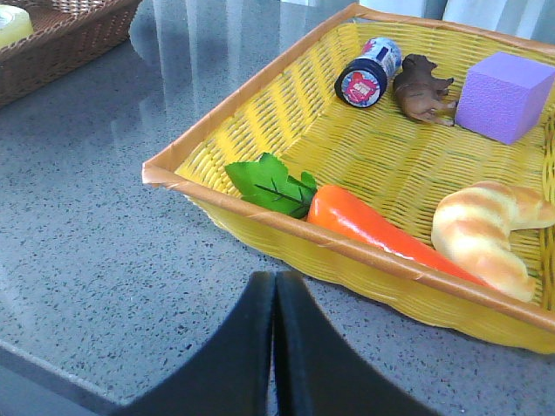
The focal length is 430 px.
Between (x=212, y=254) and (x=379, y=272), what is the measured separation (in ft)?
0.44

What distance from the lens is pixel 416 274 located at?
0.697 feet

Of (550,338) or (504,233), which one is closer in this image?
(550,338)

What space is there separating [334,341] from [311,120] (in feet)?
1.22

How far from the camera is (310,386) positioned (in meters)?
0.06

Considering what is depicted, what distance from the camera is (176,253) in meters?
0.32

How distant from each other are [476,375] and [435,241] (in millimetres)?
91

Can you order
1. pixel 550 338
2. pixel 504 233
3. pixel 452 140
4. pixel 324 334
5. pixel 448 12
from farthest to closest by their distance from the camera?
pixel 448 12, pixel 452 140, pixel 504 233, pixel 550 338, pixel 324 334

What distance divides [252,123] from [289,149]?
61 mm

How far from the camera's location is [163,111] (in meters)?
0.46

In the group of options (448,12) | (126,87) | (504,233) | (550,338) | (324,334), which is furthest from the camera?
(448,12)

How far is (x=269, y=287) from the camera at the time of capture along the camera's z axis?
101 millimetres

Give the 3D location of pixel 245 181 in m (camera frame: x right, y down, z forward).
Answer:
(-0.021, -0.018, 0.289)

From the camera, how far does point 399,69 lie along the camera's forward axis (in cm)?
47.7

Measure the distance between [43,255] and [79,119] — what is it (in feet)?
0.60

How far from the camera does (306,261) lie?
0.27 metres

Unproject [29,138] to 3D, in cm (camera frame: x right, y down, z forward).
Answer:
(-23.7, -6.7, 41.2)

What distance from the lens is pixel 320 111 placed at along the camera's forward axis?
446mm

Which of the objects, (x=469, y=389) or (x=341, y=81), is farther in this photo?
(x=341, y=81)

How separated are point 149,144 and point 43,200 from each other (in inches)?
4.24

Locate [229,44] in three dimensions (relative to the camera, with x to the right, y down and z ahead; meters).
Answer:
(-0.066, -0.226, 0.593)

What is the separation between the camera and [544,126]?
449 mm

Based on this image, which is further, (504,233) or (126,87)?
(126,87)
